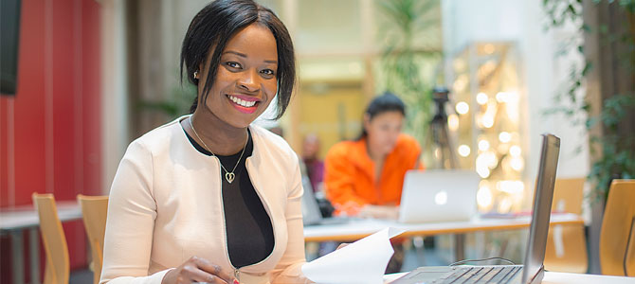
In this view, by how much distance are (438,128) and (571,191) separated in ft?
2.61

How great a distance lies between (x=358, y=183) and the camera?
11.6 ft

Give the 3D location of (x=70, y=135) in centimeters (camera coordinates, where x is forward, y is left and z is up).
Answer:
(617, 251, 6)

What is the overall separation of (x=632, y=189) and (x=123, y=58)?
6357 mm

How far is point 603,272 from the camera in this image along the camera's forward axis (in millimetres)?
2320

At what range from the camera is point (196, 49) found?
140 cm

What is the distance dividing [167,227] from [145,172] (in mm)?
130

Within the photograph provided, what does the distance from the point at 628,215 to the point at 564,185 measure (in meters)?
1.05

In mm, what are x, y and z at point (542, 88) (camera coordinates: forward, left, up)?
(5184, -1926, 458)

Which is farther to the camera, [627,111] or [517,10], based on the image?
[517,10]

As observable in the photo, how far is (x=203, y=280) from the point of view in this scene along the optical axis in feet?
3.55

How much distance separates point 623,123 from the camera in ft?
10.9

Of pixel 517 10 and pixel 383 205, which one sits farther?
pixel 517 10

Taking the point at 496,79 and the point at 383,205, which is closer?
the point at 383,205

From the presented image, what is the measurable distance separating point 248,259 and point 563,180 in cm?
239

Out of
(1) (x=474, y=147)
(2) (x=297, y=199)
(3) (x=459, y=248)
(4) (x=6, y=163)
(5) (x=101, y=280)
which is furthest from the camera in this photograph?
(1) (x=474, y=147)

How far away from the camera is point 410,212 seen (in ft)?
9.11

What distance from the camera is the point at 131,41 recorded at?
25.6 ft

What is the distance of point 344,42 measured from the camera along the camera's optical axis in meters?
7.70

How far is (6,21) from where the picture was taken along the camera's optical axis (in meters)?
3.64

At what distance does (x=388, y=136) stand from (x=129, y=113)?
500 centimetres

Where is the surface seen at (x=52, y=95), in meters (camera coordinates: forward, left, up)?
(5.73, 2.51, 0.44)

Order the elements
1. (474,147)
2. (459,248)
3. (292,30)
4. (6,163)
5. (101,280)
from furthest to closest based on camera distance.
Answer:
(292,30) → (474,147) → (6,163) → (459,248) → (101,280)
